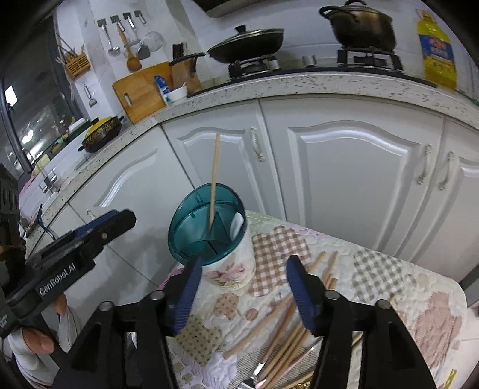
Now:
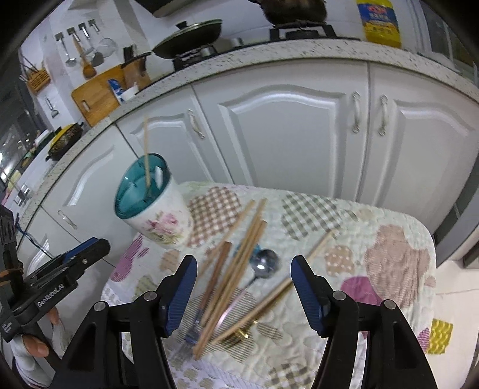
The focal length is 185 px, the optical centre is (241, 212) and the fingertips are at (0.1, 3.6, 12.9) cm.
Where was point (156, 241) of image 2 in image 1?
[214, 285]
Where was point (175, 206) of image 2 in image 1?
[247, 255]
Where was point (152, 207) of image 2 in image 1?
[224, 258]
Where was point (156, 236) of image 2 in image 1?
[217, 282]
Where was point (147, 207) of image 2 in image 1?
[218, 257]
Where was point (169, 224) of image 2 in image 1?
[236, 274]
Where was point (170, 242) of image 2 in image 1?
[230, 287]
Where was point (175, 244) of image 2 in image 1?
[234, 288]
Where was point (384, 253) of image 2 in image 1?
[431, 319]
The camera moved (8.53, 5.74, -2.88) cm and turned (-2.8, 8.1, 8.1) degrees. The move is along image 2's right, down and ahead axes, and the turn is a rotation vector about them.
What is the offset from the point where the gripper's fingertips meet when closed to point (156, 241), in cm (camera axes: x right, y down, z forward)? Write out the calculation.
In image 1: (214, 285)
Lens distortion: too large to triangulate
Depth: about 30.3 cm
Right of the camera: about -15.1 cm
Down from the camera: about 5.3 cm
From the fingertips = (right, down, depth) - fingertips = (-15.1, 5.3, 30.3) - (0.1, 3.6, 12.9) = (-15.2, 1.7, 17.4) cm
Between the fingers? no
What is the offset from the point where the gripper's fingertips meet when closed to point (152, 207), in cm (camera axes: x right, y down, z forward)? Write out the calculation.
In image 1: (224, 258)
Lens distortion: too large to triangulate
Depth: about 24.4 cm
Right of the camera: about -12.8 cm
Down from the camera: about -0.7 cm
From the fingertips = (right, down, depth) - fingertips = (-12.8, -0.7, 24.4) - (0.1, 3.6, 12.9) = (-12.9, -4.3, 11.5) cm
Between the fingers? no
